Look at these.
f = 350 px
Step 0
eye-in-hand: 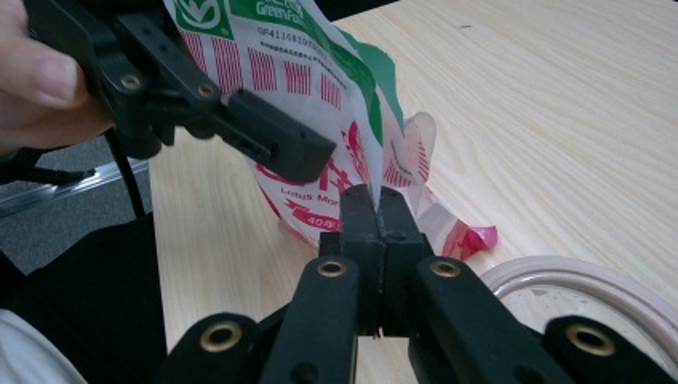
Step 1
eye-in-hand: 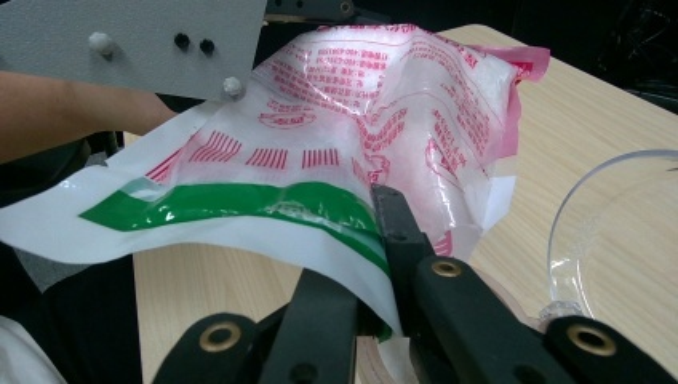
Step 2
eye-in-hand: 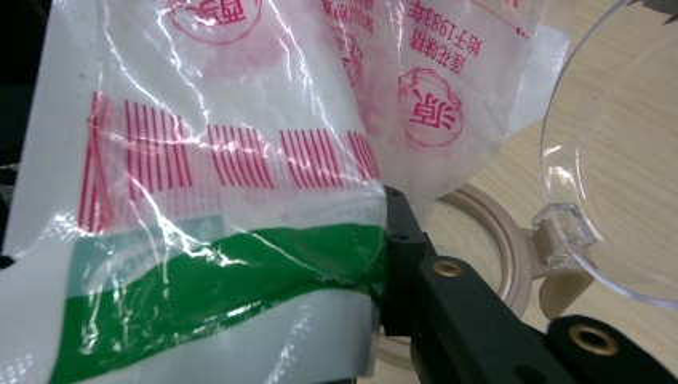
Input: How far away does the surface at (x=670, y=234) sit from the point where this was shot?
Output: 8.7 in.
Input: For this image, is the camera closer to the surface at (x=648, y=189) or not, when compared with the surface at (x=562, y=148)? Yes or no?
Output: No.
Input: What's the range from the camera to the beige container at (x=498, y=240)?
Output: 5.4 in.
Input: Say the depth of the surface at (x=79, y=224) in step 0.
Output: 43.1 in.
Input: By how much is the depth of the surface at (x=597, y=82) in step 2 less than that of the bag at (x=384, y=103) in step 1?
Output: 1.4 in.
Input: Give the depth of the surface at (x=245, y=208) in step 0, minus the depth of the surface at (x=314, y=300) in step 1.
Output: 8.3 in.
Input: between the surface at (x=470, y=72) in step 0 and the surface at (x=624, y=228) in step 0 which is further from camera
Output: The surface at (x=470, y=72) in step 0.
